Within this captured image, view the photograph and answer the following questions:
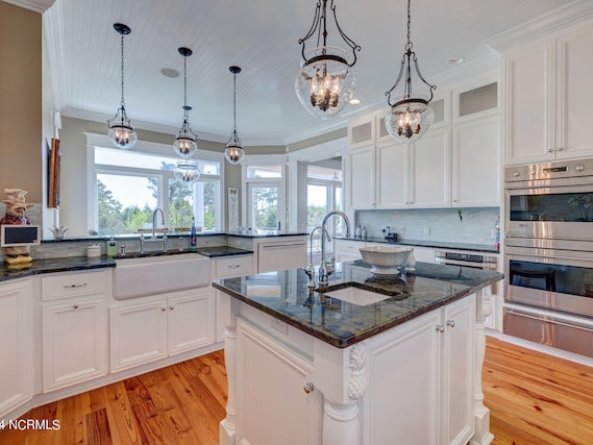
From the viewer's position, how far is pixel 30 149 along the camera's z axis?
7.90 feet

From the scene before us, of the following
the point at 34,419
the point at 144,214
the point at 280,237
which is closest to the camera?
the point at 34,419

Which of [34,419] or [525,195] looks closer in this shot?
[34,419]

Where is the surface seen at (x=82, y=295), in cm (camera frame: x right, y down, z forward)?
(-160, 55, 223)

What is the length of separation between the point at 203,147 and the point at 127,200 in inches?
72.8

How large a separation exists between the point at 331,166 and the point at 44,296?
6.10 metres

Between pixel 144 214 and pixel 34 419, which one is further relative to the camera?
pixel 144 214

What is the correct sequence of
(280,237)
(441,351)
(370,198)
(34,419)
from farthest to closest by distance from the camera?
(370,198) → (280,237) → (34,419) → (441,351)

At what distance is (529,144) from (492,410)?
7.61 feet

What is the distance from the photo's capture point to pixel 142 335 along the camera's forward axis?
8.17 ft

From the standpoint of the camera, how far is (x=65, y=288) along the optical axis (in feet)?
7.08

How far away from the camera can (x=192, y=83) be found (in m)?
3.92

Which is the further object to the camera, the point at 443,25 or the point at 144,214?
the point at 144,214

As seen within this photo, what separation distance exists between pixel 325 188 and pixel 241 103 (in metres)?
3.16

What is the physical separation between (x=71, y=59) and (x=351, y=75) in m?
3.45

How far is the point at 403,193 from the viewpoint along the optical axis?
402cm

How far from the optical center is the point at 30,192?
2.43 metres

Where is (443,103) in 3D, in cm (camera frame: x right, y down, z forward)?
(181, -146, 361)

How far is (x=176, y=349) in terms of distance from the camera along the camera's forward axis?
2.65 m

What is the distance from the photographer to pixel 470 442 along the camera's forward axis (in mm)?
1678

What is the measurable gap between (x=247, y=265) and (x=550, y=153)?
120 inches

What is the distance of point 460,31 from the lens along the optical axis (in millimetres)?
2728

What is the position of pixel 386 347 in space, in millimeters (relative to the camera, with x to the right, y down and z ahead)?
(343, 478, 1121)
